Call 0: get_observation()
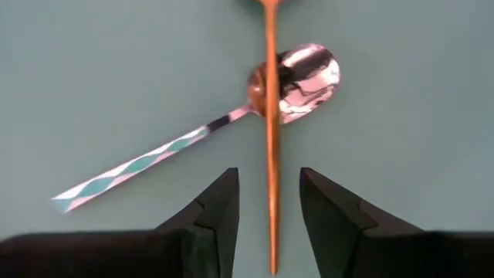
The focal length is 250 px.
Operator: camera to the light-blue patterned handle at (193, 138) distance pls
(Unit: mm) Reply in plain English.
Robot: Looks like 144 millimeters.
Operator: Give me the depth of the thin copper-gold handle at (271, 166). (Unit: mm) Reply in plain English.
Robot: Around 141 millimeters.
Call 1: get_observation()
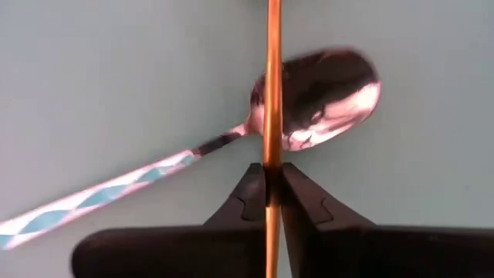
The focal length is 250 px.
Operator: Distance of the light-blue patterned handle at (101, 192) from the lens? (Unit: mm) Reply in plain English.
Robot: About 116 millimeters from the camera.
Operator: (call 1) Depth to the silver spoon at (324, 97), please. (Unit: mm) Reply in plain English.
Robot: About 101 millimeters.
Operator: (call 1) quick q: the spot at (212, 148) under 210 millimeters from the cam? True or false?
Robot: true
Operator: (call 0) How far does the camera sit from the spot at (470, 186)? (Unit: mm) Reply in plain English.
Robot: Around 142 millimeters.
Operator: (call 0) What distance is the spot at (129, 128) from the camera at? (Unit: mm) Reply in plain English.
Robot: The camera is 146 millimeters from the spot at (129, 128).
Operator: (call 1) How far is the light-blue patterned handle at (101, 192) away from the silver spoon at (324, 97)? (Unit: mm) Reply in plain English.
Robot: I get 108 millimeters.
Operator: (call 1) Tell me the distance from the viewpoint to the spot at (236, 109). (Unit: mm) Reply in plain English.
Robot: Its depth is about 110 millimeters.
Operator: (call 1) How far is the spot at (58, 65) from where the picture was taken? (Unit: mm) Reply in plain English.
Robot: That's 106 millimeters.
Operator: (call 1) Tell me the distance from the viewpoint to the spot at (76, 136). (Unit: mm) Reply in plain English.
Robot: Looks like 112 millimeters.
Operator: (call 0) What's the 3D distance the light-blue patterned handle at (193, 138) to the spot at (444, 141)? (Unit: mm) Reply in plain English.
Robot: About 143 millimeters, straight-line.
